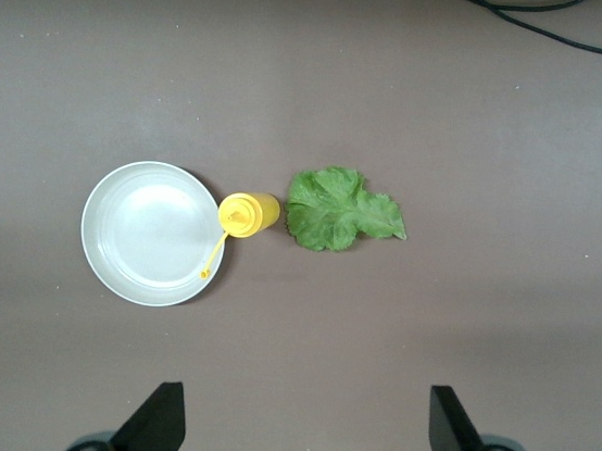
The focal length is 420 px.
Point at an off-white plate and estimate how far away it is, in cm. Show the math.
Position in the image: (151, 226)
Opposite edges: (152, 162), (152, 305)
Apparent span = 305 - 162 = 143 px
Physical span: about 19.7 cm
Depth = focal length * physical span / apparent span = 420 * 19.7 / 143 = 57.9 cm
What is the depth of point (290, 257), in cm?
58.9
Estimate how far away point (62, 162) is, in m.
0.587
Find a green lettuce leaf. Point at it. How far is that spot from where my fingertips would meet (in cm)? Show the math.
Where the fingertips would meet: pixel (310, 395), depth: about 16.4 cm
Green lettuce leaf: pixel (329, 208), depth: about 55.9 cm
Ahead = object depth - fingertip depth = 55.9 - 16.4 = 39.5 cm
Right of the fingertips: about -0.1 cm
Down from the fingertips: about -10.4 cm
Straight-line distance = sqrt(ahead^2 + right^2 + down^2) = sqrt(39.5^2 + (-0.1)^2 + (-10.4)^2) = 40.8 cm
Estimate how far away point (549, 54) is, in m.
0.544
